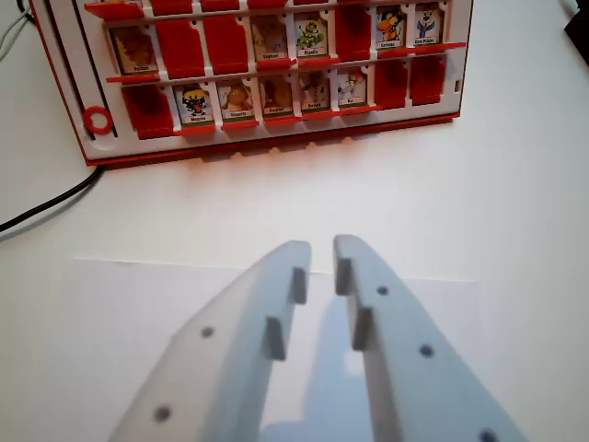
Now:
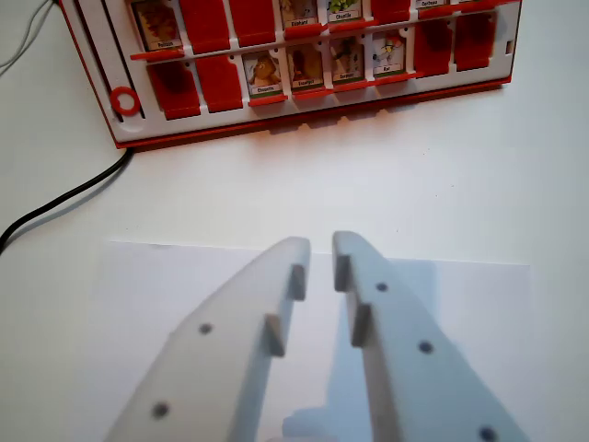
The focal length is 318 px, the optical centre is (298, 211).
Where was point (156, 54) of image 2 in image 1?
[132, 77]
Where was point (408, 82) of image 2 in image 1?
[369, 113]
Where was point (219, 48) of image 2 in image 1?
[194, 74]
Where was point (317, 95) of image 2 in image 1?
[286, 122]
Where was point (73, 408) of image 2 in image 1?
[30, 430]
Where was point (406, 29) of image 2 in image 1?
[367, 66]
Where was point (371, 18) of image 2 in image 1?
[336, 56]
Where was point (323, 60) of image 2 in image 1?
[292, 90]
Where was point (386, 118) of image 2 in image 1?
[351, 145]
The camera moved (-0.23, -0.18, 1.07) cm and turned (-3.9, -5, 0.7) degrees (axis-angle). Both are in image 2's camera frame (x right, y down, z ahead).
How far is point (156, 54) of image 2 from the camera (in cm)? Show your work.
Same point in image 1: (132, 77)
Lens distortion: small
With the camera's turn undone = (132, 77) rotated by (3.9, 5, -0.7) degrees = (160, 59)
Shift in y = 59 - 54 = 5 px, too small to triangulate
Estimated depth ≈ 20.8 cm
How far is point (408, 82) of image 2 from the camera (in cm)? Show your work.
Same point in image 1: (369, 113)
Lens distortion: small
With the camera's turn undone = (369, 113) rotated by (3.9, 5, -0.7) degrees = (400, 85)
Shift in x = 400 - 408 = -8 px, too small to triangulate
Estimated depth ≈ 24.1 cm
